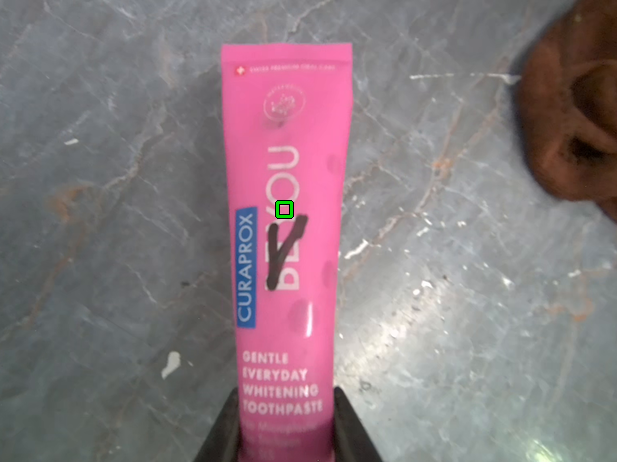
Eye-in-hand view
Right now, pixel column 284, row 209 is 62 millimetres from the gripper tips.
